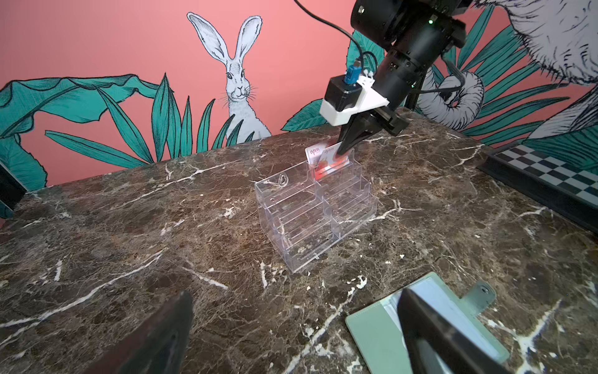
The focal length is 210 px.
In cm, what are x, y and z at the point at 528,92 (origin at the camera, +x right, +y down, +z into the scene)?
(61.6, -21.5, 54.6)

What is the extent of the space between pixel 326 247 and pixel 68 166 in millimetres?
617

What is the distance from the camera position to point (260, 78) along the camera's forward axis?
0.577m

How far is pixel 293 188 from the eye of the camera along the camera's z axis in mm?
350

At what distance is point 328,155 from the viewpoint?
0.372 meters

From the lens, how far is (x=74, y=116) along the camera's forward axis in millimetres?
454

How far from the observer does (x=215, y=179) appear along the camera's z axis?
0.487m

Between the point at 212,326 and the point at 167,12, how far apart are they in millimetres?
549

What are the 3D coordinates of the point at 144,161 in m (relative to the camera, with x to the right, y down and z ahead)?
(-0.396, -0.047, 0.561)

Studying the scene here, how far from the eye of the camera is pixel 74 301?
0.292m

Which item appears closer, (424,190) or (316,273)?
(316,273)

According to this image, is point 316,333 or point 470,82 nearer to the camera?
point 316,333

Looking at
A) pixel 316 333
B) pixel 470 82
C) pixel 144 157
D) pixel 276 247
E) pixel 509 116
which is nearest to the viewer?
pixel 316 333

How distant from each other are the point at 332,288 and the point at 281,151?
360mm

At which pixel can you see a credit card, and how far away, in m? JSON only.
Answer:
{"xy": [332, 158], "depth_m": 0.375}

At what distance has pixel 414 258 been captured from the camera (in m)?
0.336

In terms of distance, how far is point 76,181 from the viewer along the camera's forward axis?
0.483 meters

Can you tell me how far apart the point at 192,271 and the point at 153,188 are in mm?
242
